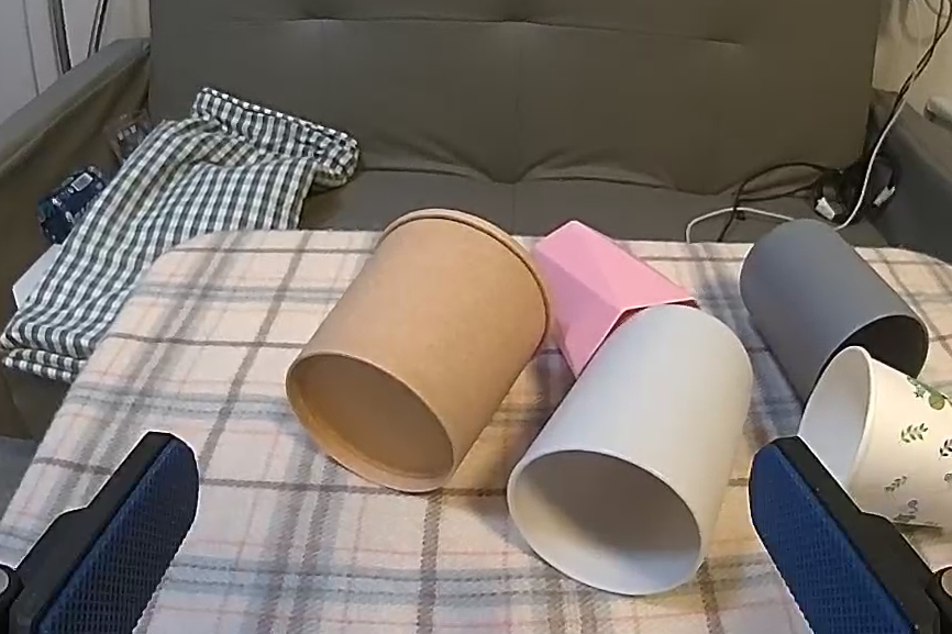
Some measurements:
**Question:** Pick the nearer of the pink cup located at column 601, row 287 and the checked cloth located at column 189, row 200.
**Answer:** The pink cup.

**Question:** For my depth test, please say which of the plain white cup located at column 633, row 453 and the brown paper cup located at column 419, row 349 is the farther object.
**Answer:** I think the brown paper cup.

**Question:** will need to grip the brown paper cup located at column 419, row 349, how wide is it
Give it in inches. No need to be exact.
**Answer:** Around 3 inches across.

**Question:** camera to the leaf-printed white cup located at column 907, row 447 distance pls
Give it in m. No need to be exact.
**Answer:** That's 0.21 metres.

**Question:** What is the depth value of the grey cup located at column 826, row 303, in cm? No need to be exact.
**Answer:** It's roughly 28 centimetres from the lens.

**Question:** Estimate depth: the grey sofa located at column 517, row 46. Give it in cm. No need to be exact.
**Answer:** Roughly 93 centimetres from the viewpoint.

